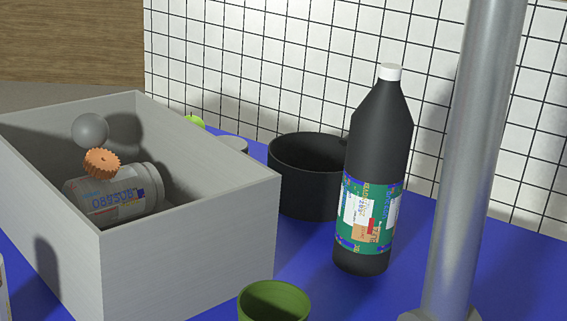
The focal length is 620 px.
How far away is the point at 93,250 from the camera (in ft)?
2.222

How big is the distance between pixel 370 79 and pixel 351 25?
0.117 m

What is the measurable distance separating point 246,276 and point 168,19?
866mm

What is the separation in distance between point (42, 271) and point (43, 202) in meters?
0.127

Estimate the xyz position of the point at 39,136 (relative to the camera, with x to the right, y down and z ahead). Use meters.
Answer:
(-0.385, -0.037, 0.970)

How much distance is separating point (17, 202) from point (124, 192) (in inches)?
6.10

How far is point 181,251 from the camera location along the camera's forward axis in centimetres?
74.6

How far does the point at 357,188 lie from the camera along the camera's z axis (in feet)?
2.821

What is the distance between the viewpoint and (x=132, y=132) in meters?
1.084

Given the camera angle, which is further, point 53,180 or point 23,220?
point 53,180

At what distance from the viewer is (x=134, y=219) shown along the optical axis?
1001mm

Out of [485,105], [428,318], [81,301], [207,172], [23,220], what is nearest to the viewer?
[485,105]

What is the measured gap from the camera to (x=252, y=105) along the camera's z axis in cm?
147.0

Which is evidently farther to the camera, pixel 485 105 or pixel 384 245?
pixel 384 245

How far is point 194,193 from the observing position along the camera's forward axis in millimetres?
987

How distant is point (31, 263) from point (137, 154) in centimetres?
29.9

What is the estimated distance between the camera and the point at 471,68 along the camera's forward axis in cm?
53.9

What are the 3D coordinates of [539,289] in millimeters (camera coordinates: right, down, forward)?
(383, 193, 920)

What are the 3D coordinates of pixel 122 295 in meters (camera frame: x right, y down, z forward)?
(-0.186, 0.155, 0.709)

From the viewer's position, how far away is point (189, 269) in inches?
30.22

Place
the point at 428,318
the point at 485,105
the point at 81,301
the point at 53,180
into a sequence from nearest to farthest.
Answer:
1. the point at 485,105
2. the point at 428,318
3. the point at 81,301
4. the point at 53,180

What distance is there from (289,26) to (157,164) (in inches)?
18.64
